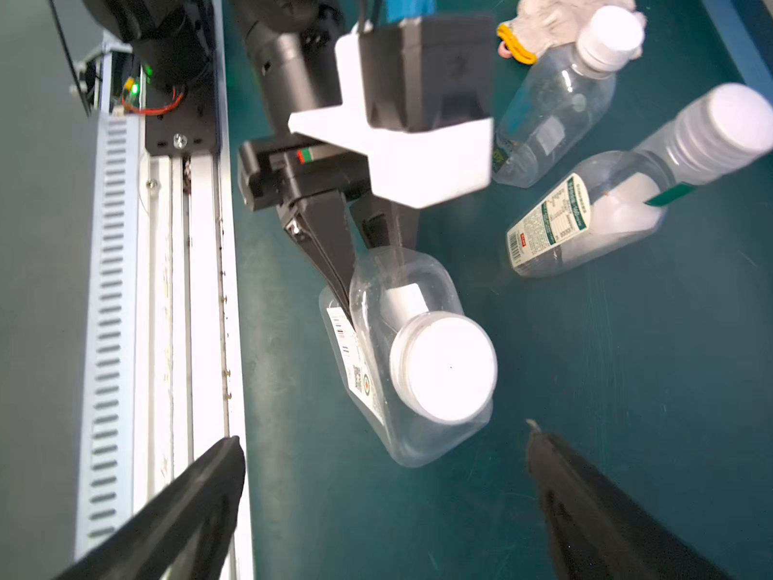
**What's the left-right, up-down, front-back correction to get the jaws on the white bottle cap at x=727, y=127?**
Right by 17.7 centimeters; up by 7.5 centimeters; forward by 11.9 centimeters.

